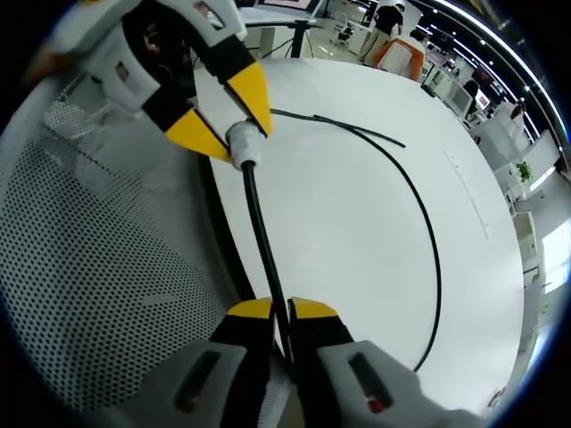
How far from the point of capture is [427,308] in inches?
7.74

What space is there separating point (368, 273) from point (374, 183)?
0.138m

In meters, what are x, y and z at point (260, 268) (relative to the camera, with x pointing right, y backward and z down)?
(-0.026, -0.194, 0.056)

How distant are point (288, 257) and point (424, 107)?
746 millimetres

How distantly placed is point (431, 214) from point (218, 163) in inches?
14.19

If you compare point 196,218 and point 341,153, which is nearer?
point 196,218

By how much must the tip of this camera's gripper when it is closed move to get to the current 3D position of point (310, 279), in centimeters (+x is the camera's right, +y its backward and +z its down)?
(2.3, -7.1, 0.7)

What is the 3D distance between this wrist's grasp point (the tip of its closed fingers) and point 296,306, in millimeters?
35

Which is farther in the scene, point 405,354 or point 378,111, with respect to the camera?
point 378,111

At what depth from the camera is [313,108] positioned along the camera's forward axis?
1.041 feet

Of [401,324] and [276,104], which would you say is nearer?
[401,324]

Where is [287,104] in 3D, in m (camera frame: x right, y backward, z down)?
(0.004, -0.310, -0.210)

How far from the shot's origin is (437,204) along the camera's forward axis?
0.278 m

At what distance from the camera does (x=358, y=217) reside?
236mm

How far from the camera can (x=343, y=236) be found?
222 mm

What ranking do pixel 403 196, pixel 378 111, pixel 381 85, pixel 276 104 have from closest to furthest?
pixel 403 196 → pixel 276 104 → pixel 378 111 → pixel 381 85

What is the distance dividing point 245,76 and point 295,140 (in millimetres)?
204

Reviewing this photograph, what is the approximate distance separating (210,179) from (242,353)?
23.1cm

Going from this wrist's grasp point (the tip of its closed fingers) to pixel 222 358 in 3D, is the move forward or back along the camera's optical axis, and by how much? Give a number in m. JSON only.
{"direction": "back", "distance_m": 0.080}

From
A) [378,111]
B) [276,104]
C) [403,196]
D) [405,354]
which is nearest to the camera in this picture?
[405,354]

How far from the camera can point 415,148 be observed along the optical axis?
0.333m

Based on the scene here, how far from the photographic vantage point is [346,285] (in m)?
0.199

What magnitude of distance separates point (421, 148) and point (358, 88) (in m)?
0.232

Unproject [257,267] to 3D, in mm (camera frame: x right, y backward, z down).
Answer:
(-30, -193, 54)

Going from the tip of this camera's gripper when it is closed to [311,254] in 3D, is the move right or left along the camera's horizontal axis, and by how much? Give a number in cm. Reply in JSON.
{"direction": "right", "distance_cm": 2.5}

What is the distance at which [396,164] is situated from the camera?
29.4 centimetres

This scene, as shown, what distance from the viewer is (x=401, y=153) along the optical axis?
1.019 ft
